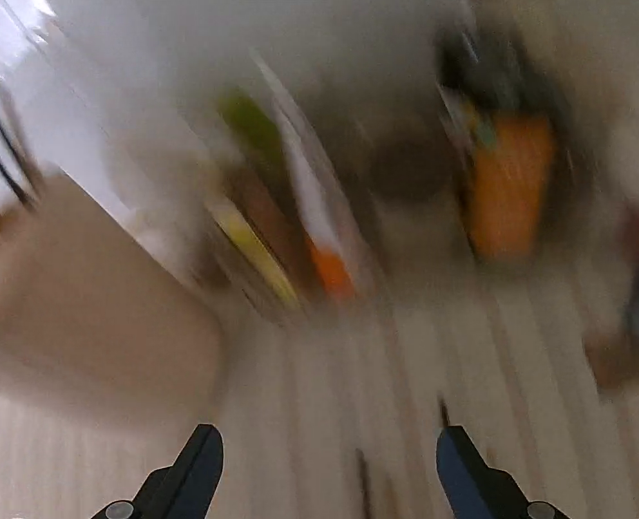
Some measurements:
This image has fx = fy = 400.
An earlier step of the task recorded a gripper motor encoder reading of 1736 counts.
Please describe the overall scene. The photo is heavily blurred and shows a pale, striped surface with an assortment of indistinct items towards the back. A large tan object stands on the left, and items with patches of orange, yellow, green and white are farther along. Two dark gripper fingers extend into view from the bottom edge.
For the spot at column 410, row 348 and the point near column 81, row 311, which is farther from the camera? The spot at column 410, row 348
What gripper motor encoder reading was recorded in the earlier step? The recorded gripper motor encoder reading was 1736 counts.
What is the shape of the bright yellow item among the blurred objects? It appears as a narrow, elongated strip lying at a slant.
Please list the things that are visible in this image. The image shows two dark gripper fingers, a large tan object, an orange object with a dark top, several blurred colourful items, and a pale striped surface.
